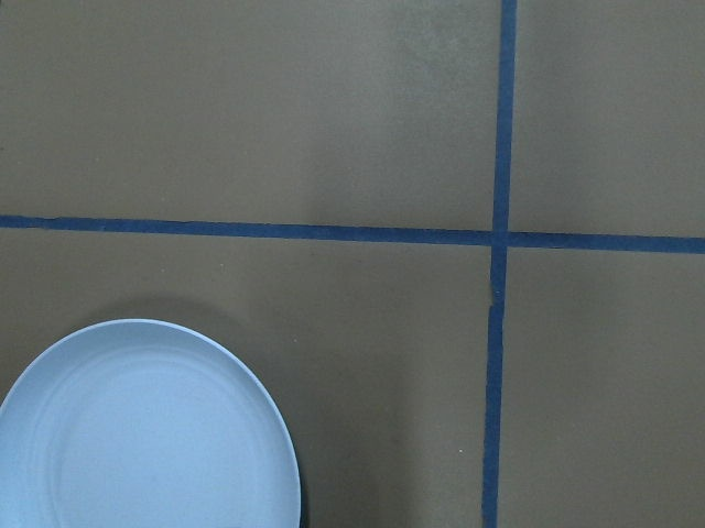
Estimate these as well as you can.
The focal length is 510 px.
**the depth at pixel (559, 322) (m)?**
~0.337 meters

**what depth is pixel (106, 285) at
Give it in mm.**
~385 millimeters

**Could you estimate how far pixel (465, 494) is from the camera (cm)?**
~34.1 centimeters

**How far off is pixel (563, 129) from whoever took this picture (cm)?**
~34.2 centimeters

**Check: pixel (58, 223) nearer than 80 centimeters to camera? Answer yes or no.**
Yes

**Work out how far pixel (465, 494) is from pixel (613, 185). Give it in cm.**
~22.8 centimeters

